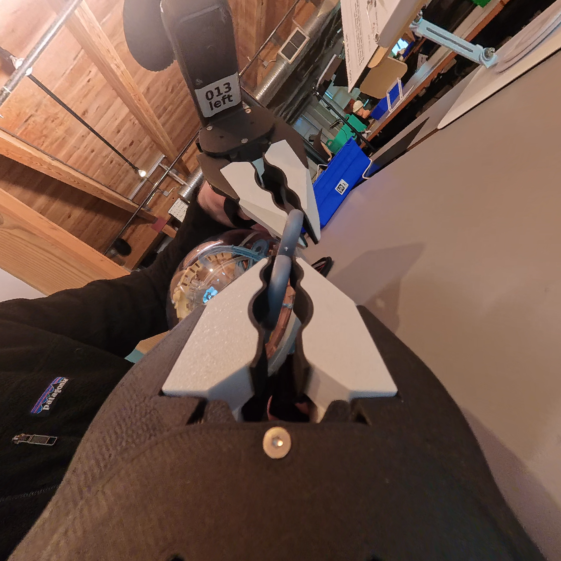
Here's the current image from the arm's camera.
Q: The blue bin at (340, 179) is how far from the camera?
a. 440 mm
b. 259 mm
c. 153 mm
d. 746 mm
A: d
Q: Can you tell if the spot at pixel (365, 146) is closer to the camera than the spot at pixel (508, 332)?
a. Yes
b. No
A: b
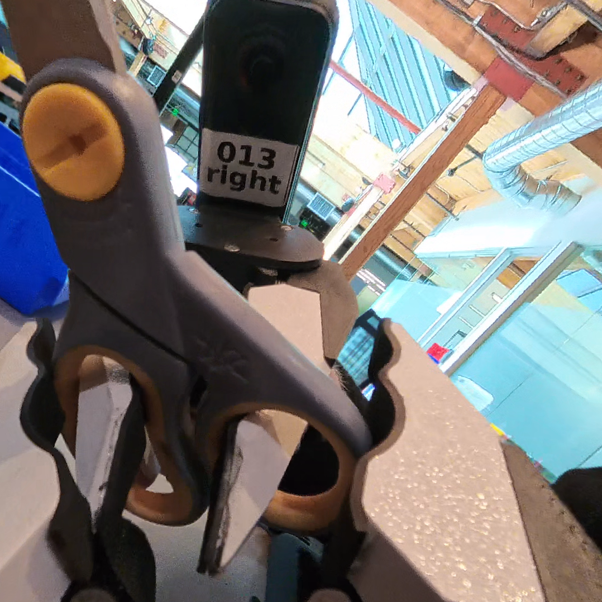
Q: The spot at pixel (238, 248) is how far from the camera?
a. 170 mm
b. 309 mm
A: a
Q: Can you tell if the spot at pixel (162, 336) is closer to the camera than the spot at pixel (324, 522)?
a. No
b. Yes
A: b
